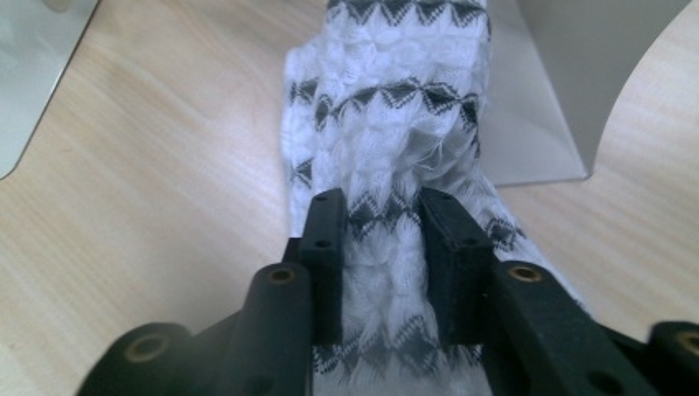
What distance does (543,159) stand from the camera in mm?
153

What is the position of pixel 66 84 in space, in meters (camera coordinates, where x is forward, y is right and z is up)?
(0.161, -0.128, 0.051)

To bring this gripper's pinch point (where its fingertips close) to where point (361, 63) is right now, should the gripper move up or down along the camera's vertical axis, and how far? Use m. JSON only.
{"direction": "up", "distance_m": 0.045}

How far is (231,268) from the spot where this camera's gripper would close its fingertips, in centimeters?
5.8

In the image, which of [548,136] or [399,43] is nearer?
[399,43]

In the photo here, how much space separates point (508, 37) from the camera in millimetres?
180

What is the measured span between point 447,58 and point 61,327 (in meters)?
0.151

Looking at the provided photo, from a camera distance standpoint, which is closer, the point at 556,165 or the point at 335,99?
the point at 335,99

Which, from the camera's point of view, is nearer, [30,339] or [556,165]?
[30,339]

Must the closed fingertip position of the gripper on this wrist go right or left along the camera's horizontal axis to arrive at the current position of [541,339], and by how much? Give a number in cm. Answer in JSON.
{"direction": "right", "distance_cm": 2.0}

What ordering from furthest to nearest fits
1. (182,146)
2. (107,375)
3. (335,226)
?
(182,146)
(335,226)
(107,375)

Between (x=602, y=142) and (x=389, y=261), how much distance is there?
0.130 metres

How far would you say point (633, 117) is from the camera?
16.3 cm

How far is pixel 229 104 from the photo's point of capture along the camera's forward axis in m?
0.159

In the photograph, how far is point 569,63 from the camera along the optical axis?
15.5 centimetres

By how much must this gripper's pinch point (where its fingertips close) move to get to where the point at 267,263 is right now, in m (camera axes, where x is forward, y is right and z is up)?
(0.019, -0.039, -0.018)

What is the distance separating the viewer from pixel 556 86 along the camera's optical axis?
0.165m

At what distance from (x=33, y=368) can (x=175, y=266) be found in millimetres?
52

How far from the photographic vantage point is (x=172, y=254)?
0.132 metres

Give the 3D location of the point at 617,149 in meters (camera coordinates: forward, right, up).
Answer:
(0.156, 0.118, 0.021)

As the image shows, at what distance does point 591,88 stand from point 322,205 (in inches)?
4.97

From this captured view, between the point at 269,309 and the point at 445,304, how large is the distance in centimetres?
3.9

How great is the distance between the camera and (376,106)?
0.313 feet

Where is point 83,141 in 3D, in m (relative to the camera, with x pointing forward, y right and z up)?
(0.150, -0.112, 0.024)

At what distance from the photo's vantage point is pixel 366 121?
9.5 cm

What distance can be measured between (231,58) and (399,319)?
5.70 inches

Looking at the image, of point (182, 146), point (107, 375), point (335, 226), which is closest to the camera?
point (107, 375)
